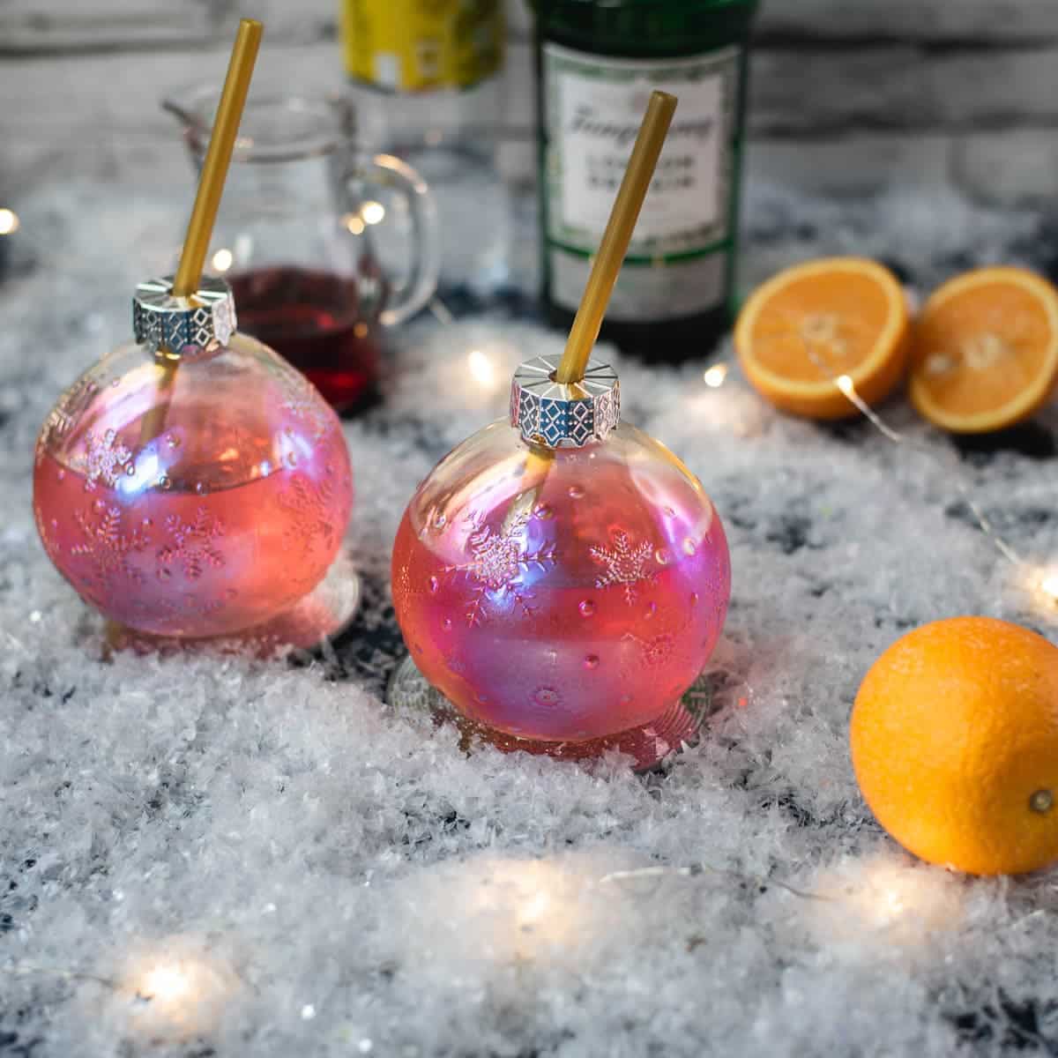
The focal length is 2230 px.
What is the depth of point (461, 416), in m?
0.966
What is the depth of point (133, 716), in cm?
76.0
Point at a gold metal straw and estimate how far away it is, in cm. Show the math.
Pixel: (206, 202)
Edge pixels: (146, 440), (250, 18)
Size in pixels = √((250 − 146)² + (440 − 18)²) = 435 px
Physical size ≈ 14.3 cm
Distance from the camera = focal length × physical size ÷ size in pixels = 2230 × 14.3 ÷ 435 = 73.3 cm
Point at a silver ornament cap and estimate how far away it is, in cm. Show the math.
Pixel: (564, 404)
Edge pixels: (511, 401), (620, 406)
Size in pixels = √((620 − 511)² + (406 − 401)²) = 109 px
Physical size ≈ 3.4 cm
Distance from the camera = focal length × physical size ÷ size in pixels = 2230 × 3.4 ÷ 109 = 69.6 cm
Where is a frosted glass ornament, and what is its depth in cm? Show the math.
Pixel: (564, 577)
Edge pixels: (525, 367), (592, 755)
Size in pixels = √((592 − 525)² + (755 − 367)²) = 394 px
Physical size ≈ 12.4 cm
Distance from the camera = focal length × physical size ÷ size in pixels = 2230 × 12.4 ÷ 394 = 70.2 cm
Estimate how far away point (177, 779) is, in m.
0.735
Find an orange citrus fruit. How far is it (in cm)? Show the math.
Pixel: (825, 335)
Edge pixels: (742, 367), (905, 303)
Size in pixels = √((905 − 742)² + (367 − 303)²) = 175 px
Physical size ≈ 7.5 cm
Distance from the camera = focal length × physical size ÷ size in pixels = 2230 × 7.5 ÷ 175 = 95.6 cm
